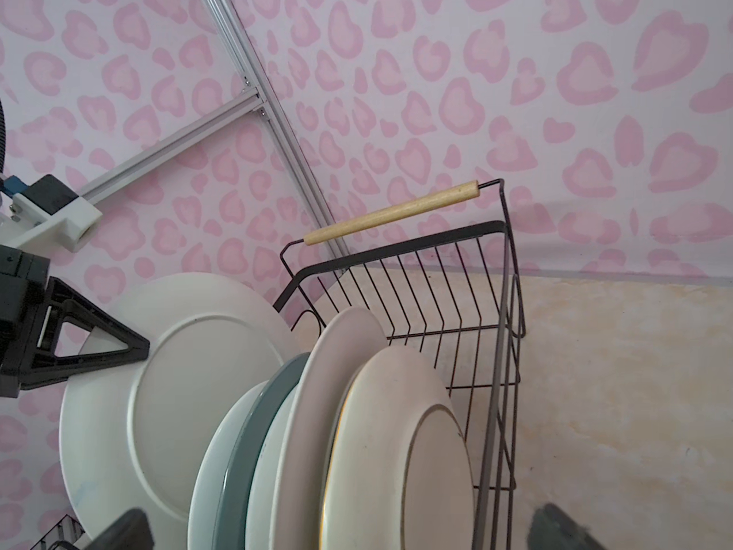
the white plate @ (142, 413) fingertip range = 26.2 centimeters.
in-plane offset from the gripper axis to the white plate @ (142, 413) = Left: 15.1 centimeters and down: 11.9 centimeters.
